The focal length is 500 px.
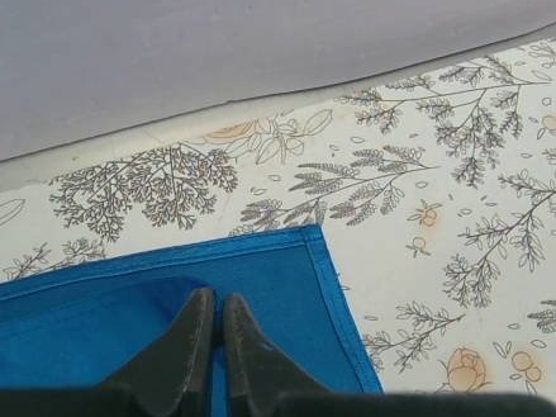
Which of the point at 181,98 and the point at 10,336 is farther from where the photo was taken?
the point at 181,98

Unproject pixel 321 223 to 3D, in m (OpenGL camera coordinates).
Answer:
(0.019, -0.007, -0.226)

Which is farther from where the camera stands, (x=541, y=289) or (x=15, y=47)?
(x=541, y=289)

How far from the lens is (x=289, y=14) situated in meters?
0.229

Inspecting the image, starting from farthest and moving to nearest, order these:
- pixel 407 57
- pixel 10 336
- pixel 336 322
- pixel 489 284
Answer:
pixel 407 57
pixel 489 284
pixel 336 322
pixel 10 336

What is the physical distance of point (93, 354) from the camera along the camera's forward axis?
182mm

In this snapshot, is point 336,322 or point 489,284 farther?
point 489,284

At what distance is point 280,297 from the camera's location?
207 mm

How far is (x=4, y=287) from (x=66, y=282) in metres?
0.025

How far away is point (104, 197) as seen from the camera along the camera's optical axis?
0.212m

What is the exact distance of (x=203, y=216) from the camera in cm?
21.7

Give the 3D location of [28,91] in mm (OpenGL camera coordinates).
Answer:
(-104, 49, -200)

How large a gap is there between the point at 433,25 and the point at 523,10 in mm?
62

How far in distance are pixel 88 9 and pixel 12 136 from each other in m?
0.073

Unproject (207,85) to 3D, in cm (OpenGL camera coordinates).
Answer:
(-3.5, 6.0, -24.5)

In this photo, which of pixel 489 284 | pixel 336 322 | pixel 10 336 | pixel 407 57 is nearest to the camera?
pixel 10 336

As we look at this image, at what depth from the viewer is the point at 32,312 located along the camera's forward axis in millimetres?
184

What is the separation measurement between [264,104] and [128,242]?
0.353 feet

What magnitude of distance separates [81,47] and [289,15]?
9.3 cm

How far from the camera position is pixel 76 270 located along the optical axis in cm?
19.5

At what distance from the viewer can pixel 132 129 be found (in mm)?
246

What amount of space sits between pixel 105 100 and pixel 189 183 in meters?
0.055

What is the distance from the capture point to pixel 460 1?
0.901ft
